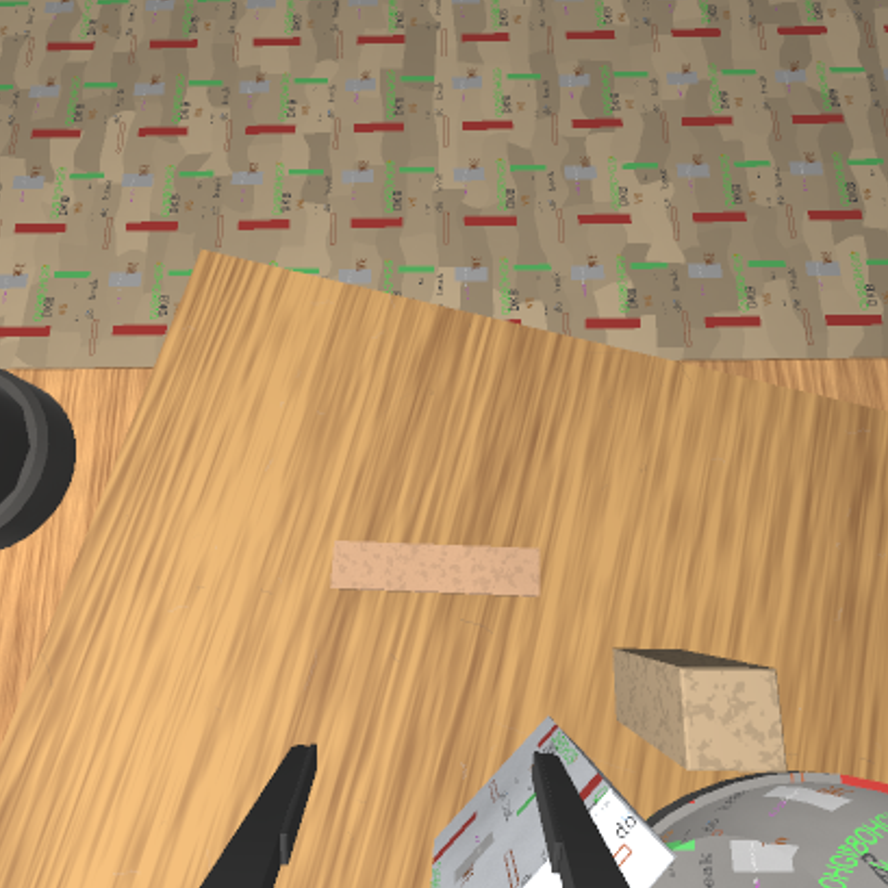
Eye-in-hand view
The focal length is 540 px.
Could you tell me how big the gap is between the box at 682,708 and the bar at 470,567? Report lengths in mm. 42 mm.
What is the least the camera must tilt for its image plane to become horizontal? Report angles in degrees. 17 deg.
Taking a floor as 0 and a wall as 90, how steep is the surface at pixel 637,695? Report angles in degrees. 90 deg.
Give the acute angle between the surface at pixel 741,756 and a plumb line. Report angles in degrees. 90 deg.
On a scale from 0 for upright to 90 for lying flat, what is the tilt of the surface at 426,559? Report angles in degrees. 90 deg.
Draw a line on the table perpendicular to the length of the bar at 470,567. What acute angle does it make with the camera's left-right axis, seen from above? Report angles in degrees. 85 deg.
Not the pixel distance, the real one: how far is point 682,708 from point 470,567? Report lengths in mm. 94 mm.
